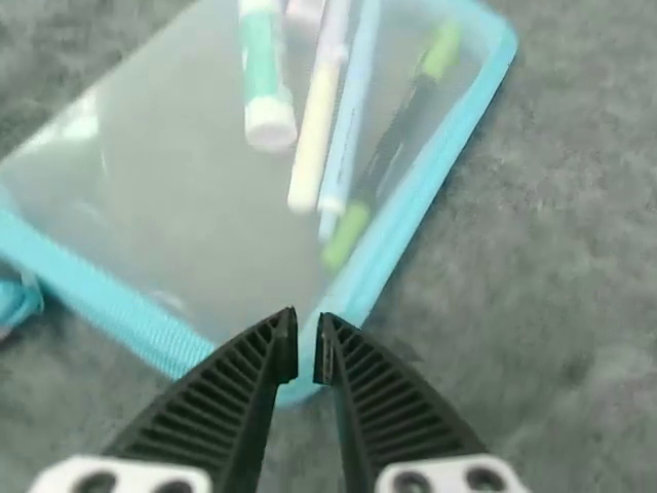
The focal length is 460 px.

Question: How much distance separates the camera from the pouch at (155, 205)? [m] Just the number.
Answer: 0.177

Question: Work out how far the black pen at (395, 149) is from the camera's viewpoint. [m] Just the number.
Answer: 0.201

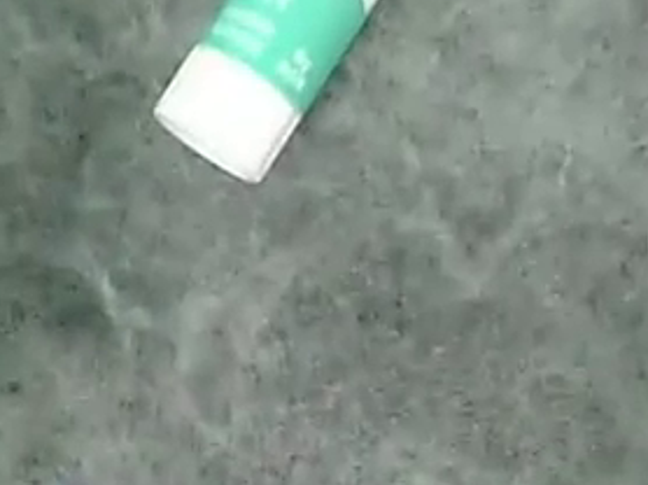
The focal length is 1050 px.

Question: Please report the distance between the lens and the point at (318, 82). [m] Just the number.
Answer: 0.168

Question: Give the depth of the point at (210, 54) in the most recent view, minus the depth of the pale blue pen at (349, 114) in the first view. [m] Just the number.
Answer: -0.042

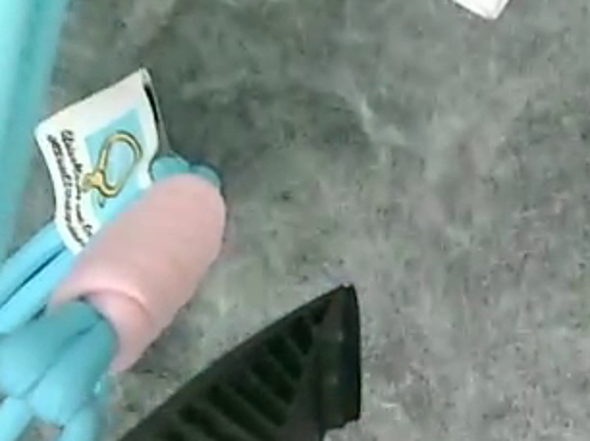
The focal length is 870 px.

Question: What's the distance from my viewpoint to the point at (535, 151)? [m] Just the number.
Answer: 0.167

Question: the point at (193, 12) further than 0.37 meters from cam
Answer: no

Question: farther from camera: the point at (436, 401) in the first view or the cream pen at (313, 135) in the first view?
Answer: cream pen at (313, 135) in the first view

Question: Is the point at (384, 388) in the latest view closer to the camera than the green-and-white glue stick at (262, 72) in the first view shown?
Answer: yes

